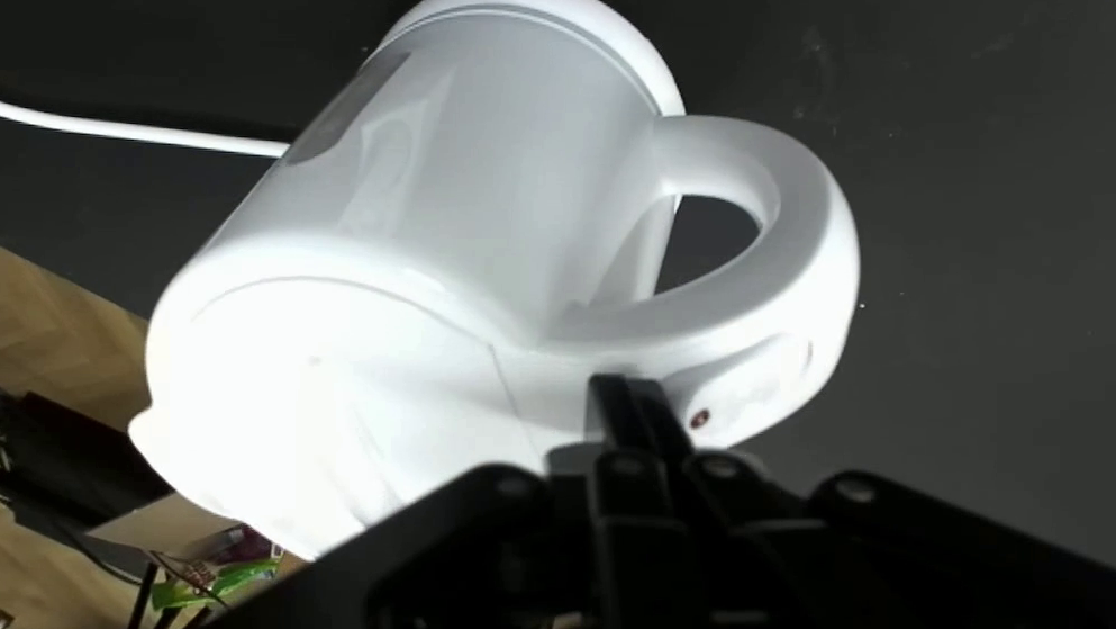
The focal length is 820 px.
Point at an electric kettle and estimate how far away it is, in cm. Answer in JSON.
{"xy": [392, 319], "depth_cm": 17.8}
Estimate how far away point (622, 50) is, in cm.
28.2
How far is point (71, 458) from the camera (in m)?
1.805
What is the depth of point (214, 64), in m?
0.353
